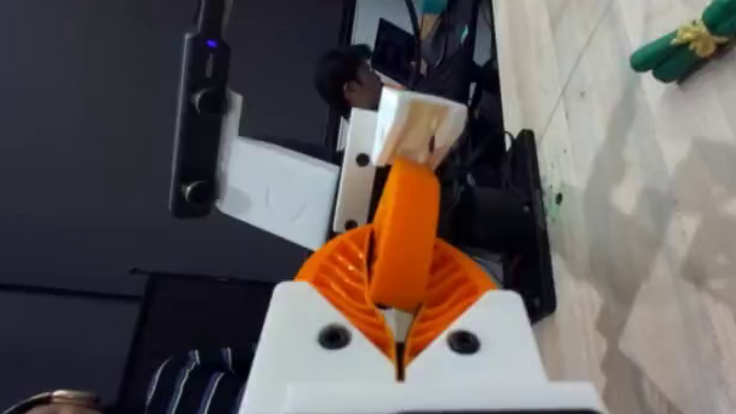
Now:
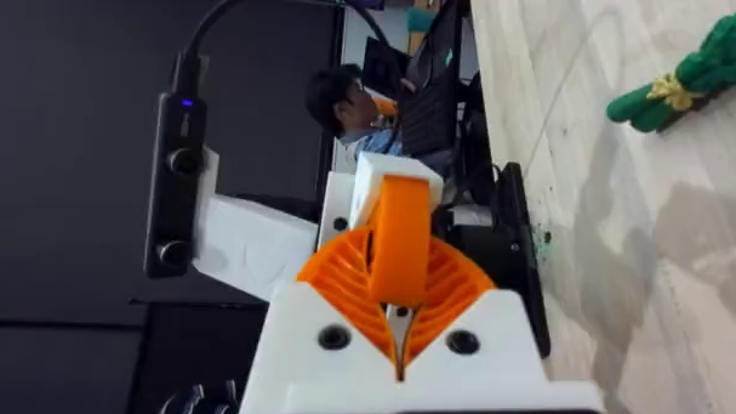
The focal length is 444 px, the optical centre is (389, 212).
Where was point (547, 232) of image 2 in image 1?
[558, 194]
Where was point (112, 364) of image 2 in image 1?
[110, 332]
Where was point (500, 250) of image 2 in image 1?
[511, 213]
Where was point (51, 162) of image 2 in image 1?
[57, 128]
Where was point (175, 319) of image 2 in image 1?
[175, 290]
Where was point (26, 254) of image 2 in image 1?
[29, 219]
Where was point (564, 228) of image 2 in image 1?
[576, 189]
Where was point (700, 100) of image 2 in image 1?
[723, 45]
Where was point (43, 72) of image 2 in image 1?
[52, 37]
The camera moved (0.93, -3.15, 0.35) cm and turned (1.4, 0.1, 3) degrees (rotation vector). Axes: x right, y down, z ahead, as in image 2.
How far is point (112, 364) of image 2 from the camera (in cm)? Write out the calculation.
In image 1: (110, 332)
Lens distortion: small
Corrected for the turn = (110, 332) rotated by (-1.4, -0.1, -3) degrees = (114, 358)
Parallax in y = 358 - 364 = -6 px, too small to triangulate
Depth by eye: about 251.9 cm
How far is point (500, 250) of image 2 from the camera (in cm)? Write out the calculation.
In image 1: (511, 213)
Lens distortion: small
Corrected for the turn = (511, 213) rotated by (-1.4, -0.1, -3) degrees = (510, 217)
Parallax in y = 217 - 250 = -33 px
Pixels from centre = 217 - 212 = 5 px
Depth = (focal length * move down - pixels from centre * move ahead) / parallax = (444 * (-3.15) - 5 * 0.35) / (-33) = (-1398.6 - 1.75) / (-33) = -1400.35 / (-33) = 42.4 cm
